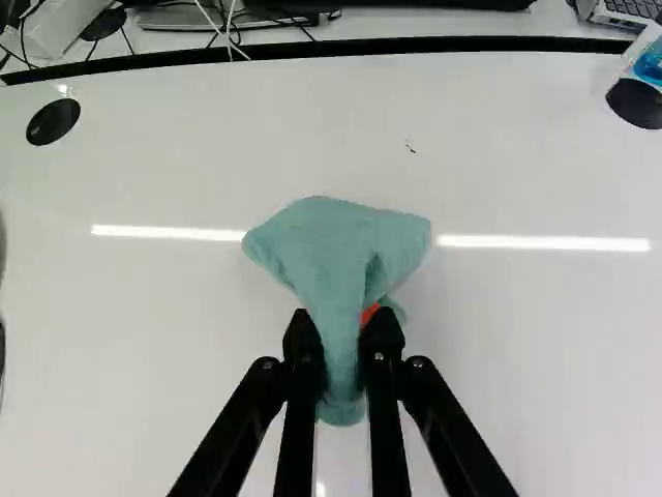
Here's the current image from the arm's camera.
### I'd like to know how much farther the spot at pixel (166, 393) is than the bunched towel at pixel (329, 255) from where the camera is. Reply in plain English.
The spot at pixel (166, 393) is farther by 5.9 cm.

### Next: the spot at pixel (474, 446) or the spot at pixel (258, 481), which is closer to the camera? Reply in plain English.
The spot at pixel (474, 446) is nearer the lens.

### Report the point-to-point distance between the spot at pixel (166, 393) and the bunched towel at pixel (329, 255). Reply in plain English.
Roughly 21.1 cm.

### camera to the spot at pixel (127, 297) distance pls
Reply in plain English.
Its depth is about 26.1 cm.

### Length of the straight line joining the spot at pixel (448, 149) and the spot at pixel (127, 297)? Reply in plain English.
roughly 40.1 cm

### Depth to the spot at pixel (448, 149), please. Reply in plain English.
I'd estimate 30.0 cm.

